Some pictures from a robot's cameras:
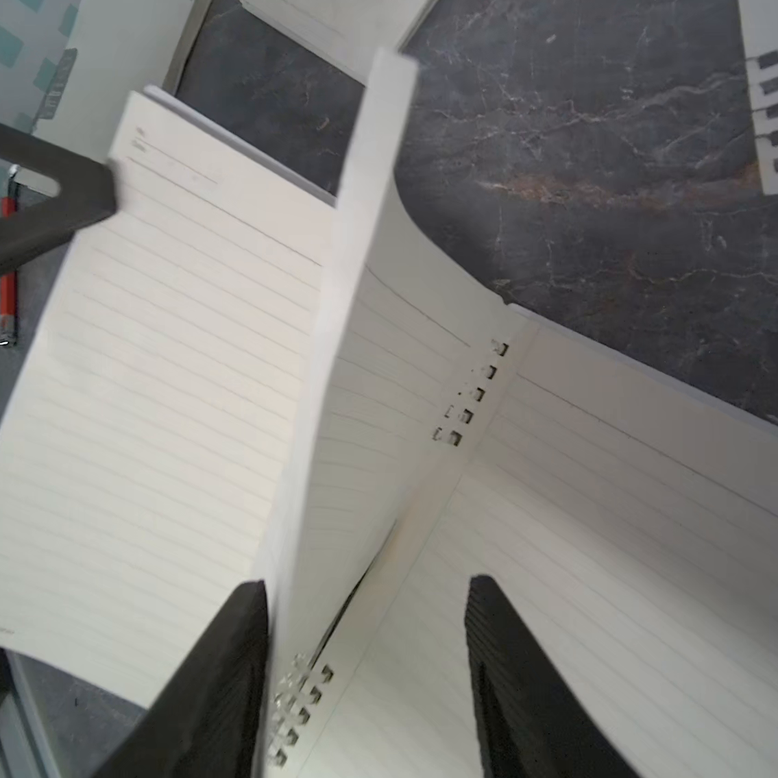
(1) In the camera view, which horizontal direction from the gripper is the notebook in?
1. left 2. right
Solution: 2. right
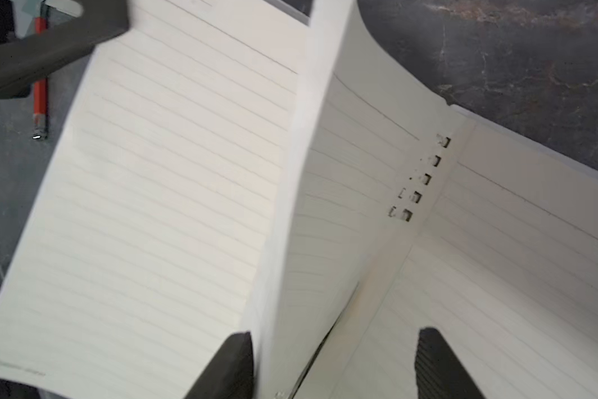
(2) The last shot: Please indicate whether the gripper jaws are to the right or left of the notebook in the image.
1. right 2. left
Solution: 2. left
